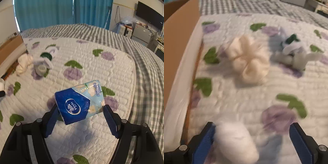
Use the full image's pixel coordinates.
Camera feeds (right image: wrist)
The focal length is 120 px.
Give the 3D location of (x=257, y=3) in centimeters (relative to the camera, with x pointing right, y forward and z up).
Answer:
(3.7, 36.8, 29.3)

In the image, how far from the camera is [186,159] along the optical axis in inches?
2.36

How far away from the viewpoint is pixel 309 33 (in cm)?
27.9

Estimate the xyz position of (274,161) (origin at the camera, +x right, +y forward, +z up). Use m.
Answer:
(0.030, 0.104, -0.085)

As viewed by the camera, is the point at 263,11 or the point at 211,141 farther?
the point at 263,11

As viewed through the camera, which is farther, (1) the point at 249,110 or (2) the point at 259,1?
(2) the point at 259,1

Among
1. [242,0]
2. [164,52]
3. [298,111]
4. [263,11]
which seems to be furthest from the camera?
[242,0]

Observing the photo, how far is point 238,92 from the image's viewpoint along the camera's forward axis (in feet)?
0.534

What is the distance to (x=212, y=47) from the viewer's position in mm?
224

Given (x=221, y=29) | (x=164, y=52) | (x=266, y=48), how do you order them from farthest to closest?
(x=221, y=29) → (x=266, y=48) → (x=164, y=52)

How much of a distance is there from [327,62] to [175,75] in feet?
0.989

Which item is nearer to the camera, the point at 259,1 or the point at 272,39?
the point at 272,39

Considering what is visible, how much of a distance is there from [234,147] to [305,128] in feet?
0.300

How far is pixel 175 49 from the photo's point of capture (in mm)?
99

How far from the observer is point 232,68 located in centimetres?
19.5

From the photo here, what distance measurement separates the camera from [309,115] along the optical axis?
139 mm

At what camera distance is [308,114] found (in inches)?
5.53

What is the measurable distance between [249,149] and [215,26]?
0.887ft

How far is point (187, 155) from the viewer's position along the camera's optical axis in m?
0.062

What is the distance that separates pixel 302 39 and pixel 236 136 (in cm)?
26.7

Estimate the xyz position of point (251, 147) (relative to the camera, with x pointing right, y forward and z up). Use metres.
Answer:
(0.005, 0.103, -0.064)

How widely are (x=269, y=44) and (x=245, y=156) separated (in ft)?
0.676

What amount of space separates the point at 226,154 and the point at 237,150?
1.3cm
